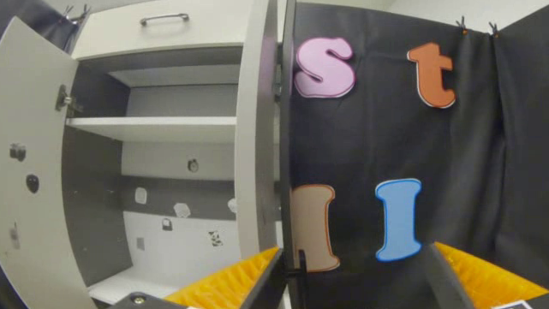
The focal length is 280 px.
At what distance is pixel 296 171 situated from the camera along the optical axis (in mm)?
790

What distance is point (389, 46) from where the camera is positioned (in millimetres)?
814

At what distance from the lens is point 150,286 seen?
2.387ft

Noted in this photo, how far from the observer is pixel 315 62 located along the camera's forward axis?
802 mm

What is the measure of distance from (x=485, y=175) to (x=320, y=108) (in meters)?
0.610

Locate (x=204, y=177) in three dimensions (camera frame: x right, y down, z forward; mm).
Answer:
(-200, 74, 753)

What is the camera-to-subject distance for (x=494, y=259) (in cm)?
67.1

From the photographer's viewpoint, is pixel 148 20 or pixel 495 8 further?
pixel 495 8

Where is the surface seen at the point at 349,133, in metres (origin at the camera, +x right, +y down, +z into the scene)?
(0.220, -0.072, 0.784)

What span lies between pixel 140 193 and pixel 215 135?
359 mm

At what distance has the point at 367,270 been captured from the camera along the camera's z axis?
756 mm

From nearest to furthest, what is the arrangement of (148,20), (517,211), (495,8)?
(148,20) < (517,211) < (495,8)

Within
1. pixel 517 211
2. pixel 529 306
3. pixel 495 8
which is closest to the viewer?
pixel 529 306

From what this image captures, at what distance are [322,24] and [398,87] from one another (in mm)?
373

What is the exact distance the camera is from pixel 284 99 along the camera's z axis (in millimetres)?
460

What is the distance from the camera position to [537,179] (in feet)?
1.823

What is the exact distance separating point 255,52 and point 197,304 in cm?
20.1

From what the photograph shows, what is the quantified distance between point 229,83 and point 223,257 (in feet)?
1.799

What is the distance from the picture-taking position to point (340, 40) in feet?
2.687

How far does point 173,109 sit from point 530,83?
116.2 cm

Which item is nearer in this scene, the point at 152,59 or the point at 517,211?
the point at 152,59

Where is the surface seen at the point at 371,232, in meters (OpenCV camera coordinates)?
(0.281, 0.275, 0.763)

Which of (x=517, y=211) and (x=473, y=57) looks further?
(x=473, y=57)
